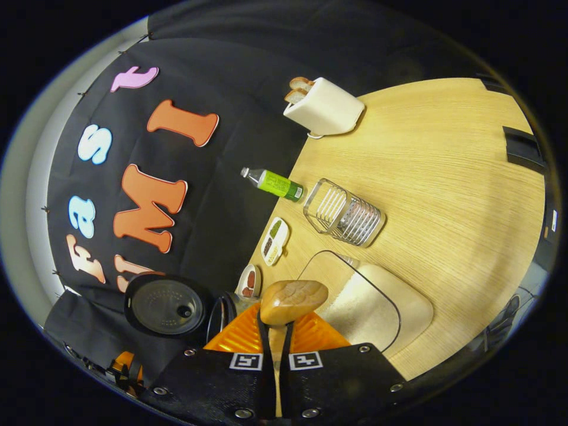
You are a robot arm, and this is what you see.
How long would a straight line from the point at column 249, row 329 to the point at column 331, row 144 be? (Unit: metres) roughly 0.589 m
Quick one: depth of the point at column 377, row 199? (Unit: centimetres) roughly 32.0 cm
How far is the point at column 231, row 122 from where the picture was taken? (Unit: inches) roughly 25.1 in
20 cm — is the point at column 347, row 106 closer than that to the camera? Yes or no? no
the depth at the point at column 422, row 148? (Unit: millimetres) roughly 242 mm
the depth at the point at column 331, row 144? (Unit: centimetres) roughly 54.9 cm
